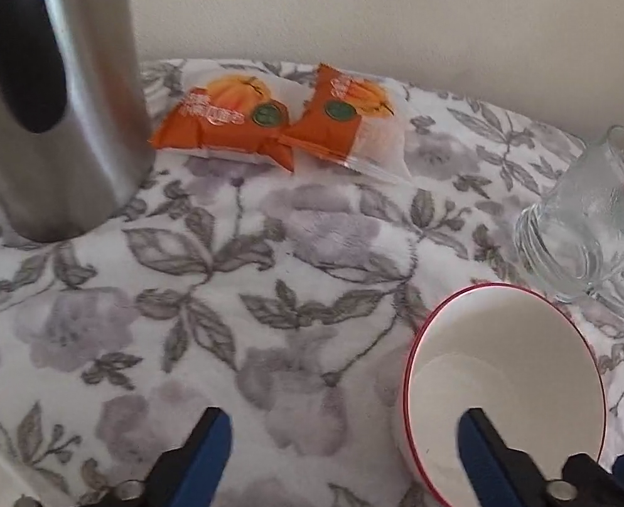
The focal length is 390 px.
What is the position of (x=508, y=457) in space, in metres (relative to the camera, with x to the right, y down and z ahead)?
(0.049, 0.049, 0.077)

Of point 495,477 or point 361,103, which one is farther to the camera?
point 361,103

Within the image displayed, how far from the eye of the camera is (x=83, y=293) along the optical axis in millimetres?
196

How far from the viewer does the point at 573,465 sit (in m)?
0.121

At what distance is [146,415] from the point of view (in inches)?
6.83

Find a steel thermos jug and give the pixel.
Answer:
(34, 64)

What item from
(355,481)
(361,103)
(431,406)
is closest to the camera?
(355,481)

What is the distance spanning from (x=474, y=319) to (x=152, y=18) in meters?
0.388

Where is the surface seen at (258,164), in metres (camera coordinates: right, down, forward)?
(-0.037, -0.062, 0.261)

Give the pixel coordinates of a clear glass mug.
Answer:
(606, 221)

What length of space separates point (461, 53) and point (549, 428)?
361mm

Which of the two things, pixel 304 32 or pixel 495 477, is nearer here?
pixel 495 477

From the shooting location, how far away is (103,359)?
0.184 meters

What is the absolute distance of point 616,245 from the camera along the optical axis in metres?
0.182

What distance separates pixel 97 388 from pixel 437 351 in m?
0.192

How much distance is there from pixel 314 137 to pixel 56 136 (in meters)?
0.157

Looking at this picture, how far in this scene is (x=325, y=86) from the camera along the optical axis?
259mm

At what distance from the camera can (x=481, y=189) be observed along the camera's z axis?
0.926ft

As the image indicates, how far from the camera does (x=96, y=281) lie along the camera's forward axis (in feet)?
0.659
